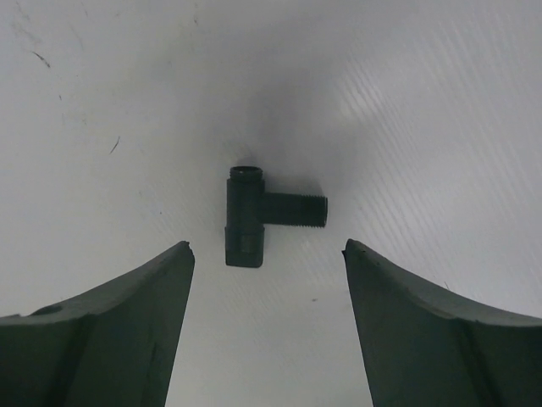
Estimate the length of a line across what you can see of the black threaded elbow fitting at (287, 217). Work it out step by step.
Real span ≈ 6.2 cm
Opposite edges: (226, 216), (326, 219)
Apparent span = sqrt((326 - 226)^2 + (219 - 216)^2) = 100 px
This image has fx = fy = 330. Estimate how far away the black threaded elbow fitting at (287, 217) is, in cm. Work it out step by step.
Distance from the camera = focal length * real span / apparent span = 330 * 6.2 / 100 = 20.5 cm
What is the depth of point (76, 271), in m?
0.26
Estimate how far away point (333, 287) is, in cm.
23.2
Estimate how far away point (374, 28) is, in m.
0.18
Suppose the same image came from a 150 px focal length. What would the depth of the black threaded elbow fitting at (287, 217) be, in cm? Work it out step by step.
Distance from the camera = focal length * real span / apparent span = 150 * 6.2 / 100 = 9.3 cm
